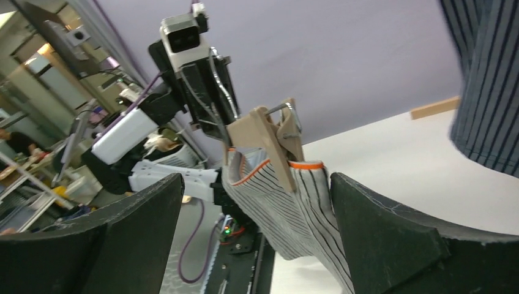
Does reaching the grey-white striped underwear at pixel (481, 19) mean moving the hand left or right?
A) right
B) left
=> A) right
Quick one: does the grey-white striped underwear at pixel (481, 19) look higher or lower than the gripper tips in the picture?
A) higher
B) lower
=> A) higher
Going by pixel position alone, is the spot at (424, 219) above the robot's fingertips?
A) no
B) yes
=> A) no
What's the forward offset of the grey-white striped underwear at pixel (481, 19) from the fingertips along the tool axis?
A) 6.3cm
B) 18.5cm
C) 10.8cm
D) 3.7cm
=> C) 10.8cm
